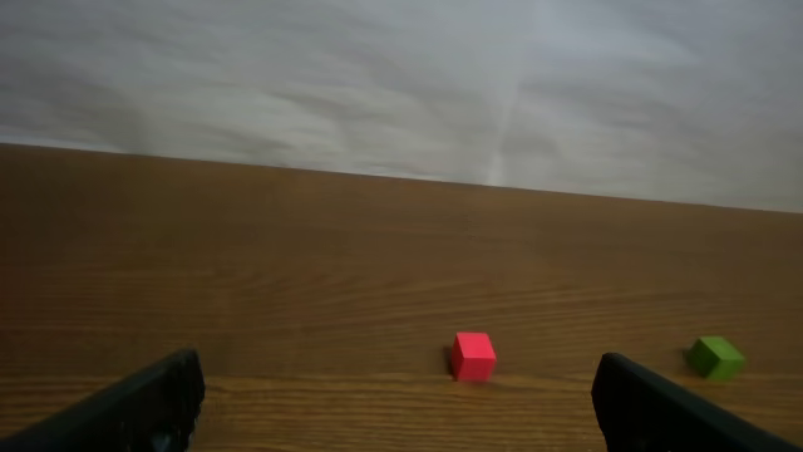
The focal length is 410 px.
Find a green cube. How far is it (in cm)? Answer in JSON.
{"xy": [715, 358], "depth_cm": 35.5}
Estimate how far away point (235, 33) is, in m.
0.54
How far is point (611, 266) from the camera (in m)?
0.51
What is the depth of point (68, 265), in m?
0.37
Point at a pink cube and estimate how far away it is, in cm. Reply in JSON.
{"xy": [473, 355], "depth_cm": 31.0}
